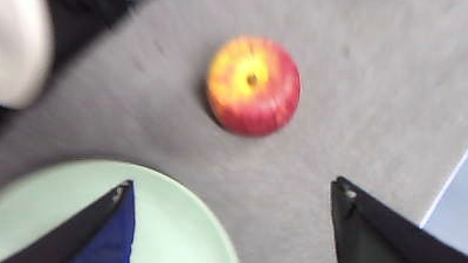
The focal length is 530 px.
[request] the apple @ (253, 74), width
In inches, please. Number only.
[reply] 2.7
